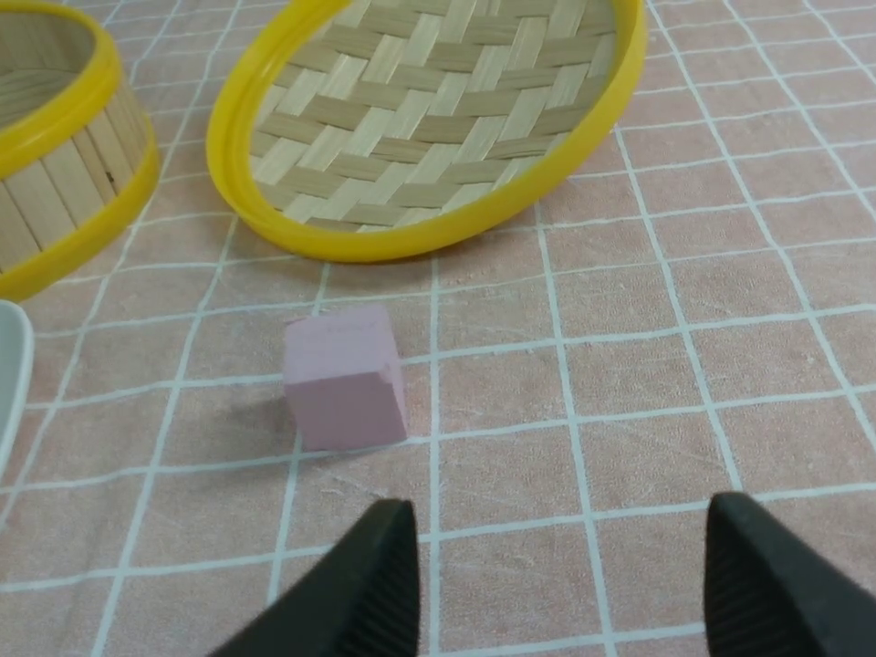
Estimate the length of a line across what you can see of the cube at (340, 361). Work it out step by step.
Actual size ≈ 4.9 cm
Endpoints: (332, 311), (354, 449)
Size in pixels = √((354 − 332)² + (449 − 311)²) = 140 px
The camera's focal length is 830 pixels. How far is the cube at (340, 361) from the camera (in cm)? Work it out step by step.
Depth = focal length × actual size / size in pixels = 830 × 4.9 / 140 = 29.1 cm
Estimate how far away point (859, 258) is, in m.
0.345
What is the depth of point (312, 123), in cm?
43.6
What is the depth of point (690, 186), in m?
0.395
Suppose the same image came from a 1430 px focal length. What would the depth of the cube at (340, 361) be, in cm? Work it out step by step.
Depth = focal length × actual size / size in pixels = 1430 × 4.9 / 140 = 50.1 cm
